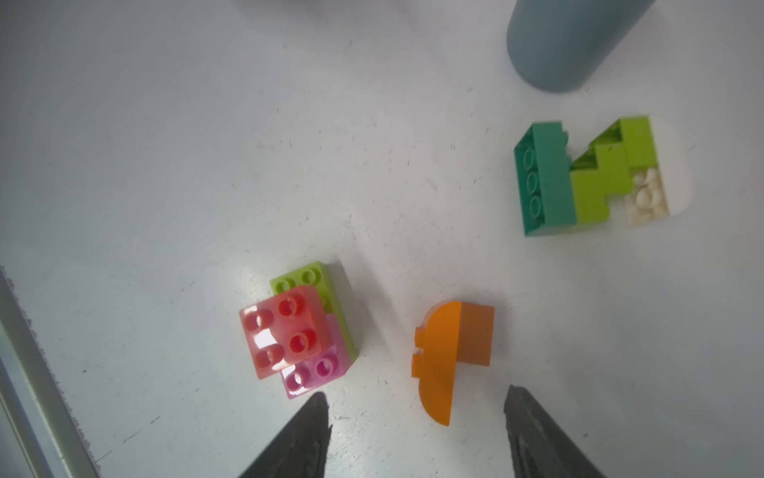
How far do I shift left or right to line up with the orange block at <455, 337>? Right by 2.6 centimeters
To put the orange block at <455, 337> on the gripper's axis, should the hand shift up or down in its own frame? Down
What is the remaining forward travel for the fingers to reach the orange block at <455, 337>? 5.3 centimeters
